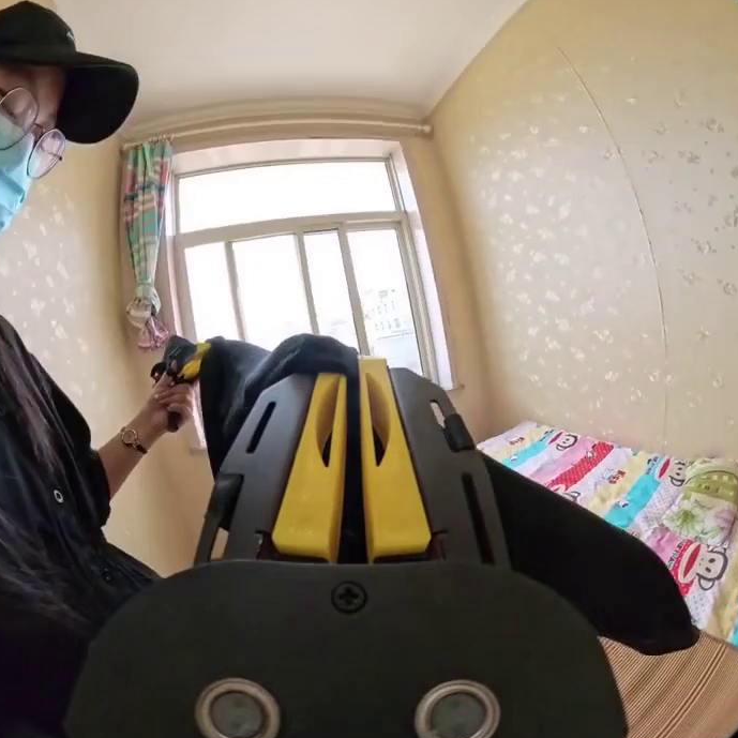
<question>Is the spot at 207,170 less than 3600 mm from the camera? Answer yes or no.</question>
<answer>Yes.</answer>
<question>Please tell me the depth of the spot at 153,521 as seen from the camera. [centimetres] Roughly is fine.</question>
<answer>125 cm.</answer>
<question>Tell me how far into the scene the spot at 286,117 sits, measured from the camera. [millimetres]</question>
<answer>1617 mm.</answer>
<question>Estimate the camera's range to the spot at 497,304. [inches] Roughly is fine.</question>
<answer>77 in.</answer>
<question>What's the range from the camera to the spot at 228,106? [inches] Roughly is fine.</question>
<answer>56 in.</answer>
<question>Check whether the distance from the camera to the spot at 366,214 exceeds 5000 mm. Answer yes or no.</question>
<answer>No.</answer>
